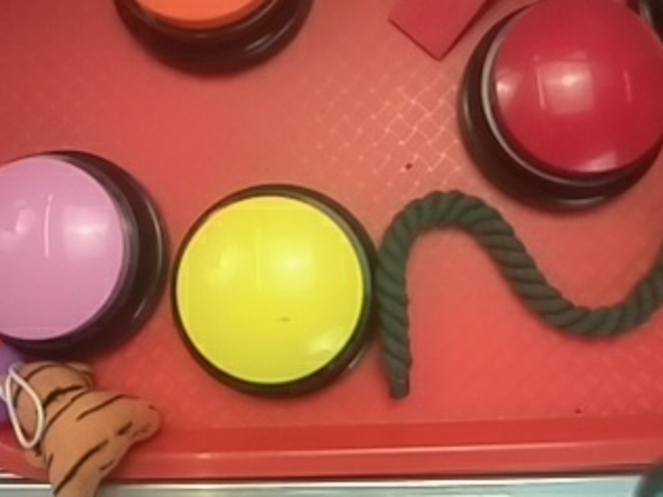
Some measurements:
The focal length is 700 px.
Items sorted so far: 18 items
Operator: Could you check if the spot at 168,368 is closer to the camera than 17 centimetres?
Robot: no
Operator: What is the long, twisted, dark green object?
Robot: It is a piece of rope.
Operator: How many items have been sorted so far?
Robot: 18 items
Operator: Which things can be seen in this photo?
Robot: Domed buttons, rope, striped plush item, red tray, flat red piece
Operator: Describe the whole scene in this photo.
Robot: A red tray holds four round, domed buttons with black bases, coloured orange, red, pinkish purple and yellow. A dark green rope curves across the right side, and a striped plush item lies at the lower left. Part of a flat red piece shows near the top.
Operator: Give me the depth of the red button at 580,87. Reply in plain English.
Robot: Its depth is about 26.3 centimetres.
